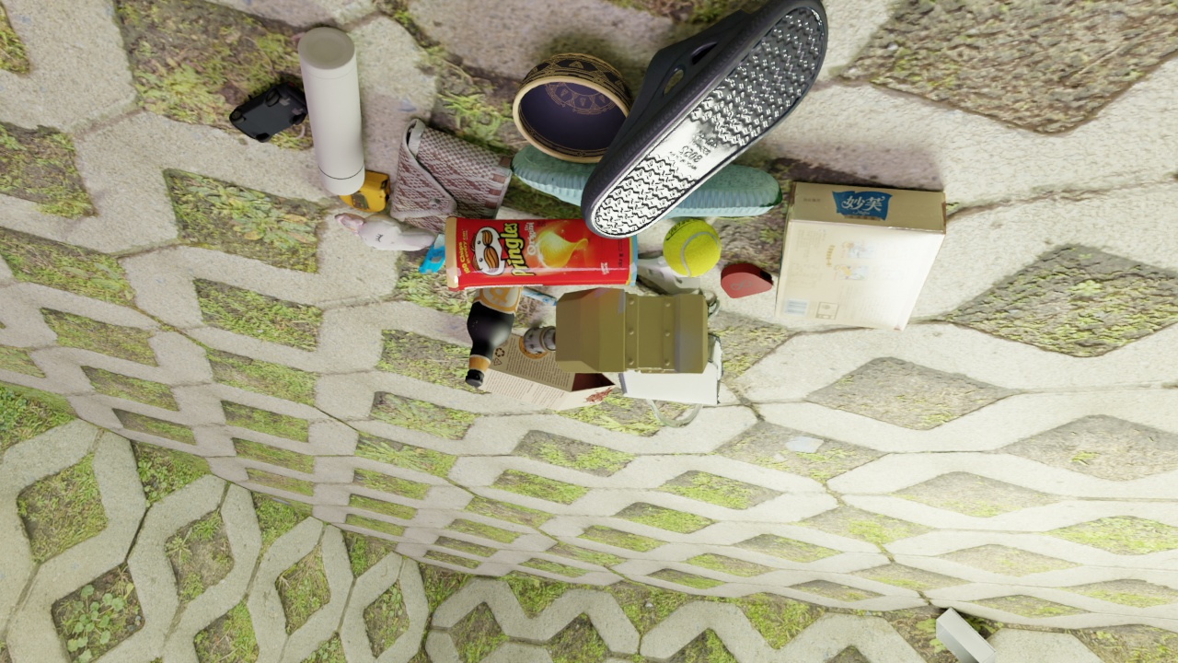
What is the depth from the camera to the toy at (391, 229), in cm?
107.5
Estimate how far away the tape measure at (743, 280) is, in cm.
104.2
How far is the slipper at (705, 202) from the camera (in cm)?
85.4
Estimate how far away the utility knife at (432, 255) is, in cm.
110.6
